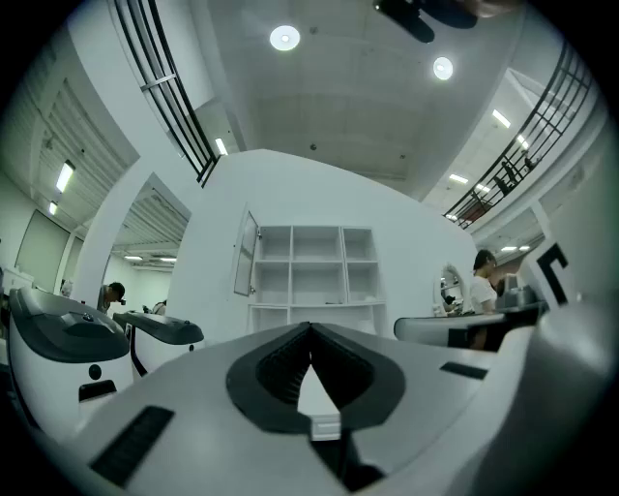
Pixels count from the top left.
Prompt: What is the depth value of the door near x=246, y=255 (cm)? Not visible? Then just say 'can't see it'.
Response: about 91 cm

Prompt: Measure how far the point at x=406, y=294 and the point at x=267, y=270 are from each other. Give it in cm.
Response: about 132 cm

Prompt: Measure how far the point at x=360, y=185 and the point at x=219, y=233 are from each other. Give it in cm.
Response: about 183 cm

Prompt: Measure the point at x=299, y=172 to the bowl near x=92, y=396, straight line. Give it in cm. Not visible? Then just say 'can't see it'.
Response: can't see it

